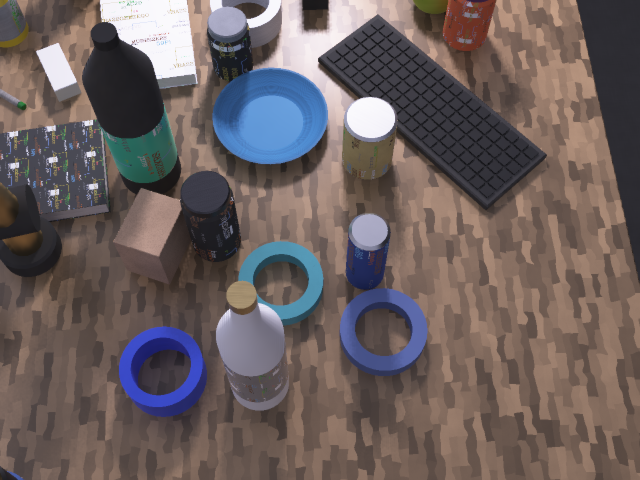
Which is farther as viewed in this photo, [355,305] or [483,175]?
[483,175]

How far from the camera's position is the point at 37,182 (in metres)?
1.222

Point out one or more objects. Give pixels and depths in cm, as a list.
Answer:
- plate (270, 115): 130.0 cm

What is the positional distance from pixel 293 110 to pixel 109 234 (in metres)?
0.332

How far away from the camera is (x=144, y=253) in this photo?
3.629ft

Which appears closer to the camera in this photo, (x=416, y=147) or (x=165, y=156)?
(x=165, y=156)

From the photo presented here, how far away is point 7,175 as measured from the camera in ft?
4.025

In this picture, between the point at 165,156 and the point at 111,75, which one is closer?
the point at 111,75

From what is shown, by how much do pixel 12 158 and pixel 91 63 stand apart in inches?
11.70

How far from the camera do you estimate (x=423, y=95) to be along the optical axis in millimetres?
1300

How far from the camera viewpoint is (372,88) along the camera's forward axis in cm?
130.6

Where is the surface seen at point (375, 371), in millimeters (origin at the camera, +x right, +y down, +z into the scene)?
(72, 171, 1111)

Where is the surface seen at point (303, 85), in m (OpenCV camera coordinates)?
(-0.025, -0.236, 1.306)

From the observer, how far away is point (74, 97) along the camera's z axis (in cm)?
131.9

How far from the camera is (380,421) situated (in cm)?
109.9

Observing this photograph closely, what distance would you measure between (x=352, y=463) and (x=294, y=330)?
0.630ft

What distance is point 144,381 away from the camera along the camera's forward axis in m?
1.122

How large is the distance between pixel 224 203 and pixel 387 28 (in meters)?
0.464
